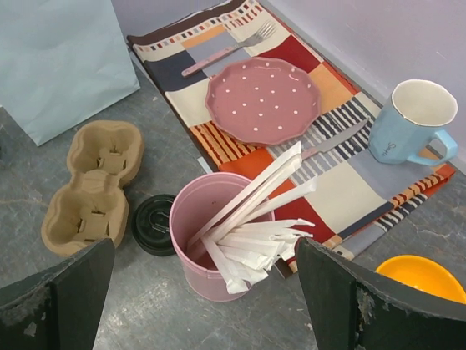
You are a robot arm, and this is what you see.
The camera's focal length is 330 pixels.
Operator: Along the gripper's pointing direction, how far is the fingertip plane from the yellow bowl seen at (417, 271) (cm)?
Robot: About 11.1cm, forward only.
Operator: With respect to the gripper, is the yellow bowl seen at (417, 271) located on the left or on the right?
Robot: Going by the photo, right.
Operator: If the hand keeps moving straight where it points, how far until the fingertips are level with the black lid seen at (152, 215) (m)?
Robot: About 0.206m along the axis.
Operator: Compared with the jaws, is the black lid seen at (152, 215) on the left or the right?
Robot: Left, that's it.
